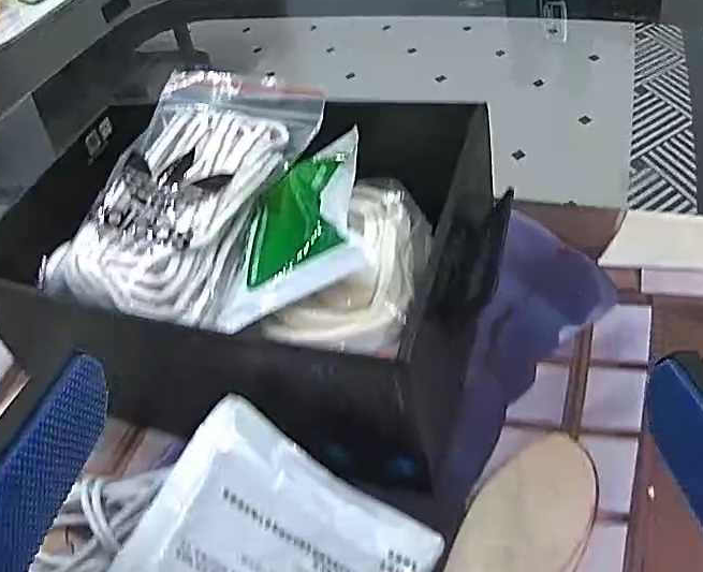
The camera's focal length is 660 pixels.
1. distance camera the surface at 190,547
0.164 meters
2. How far into the scene is the surface at 120,569, counting from the camera?
0.156 meters
3. Give me the depth of the surface at 496,17.
0.484 meters
4. Depth check: is the surface at 485,561 in front of the surface at 418,337 from the camera's point of view?
No
5. What depth does the camera see the surface at 409,262 at?
0.223 meters
6. how far is it the surface at 418,337 to the surface at 120,569
0.100 meters
7. Please report the distance between the lens and the surface at 179,565.
0.161 meters
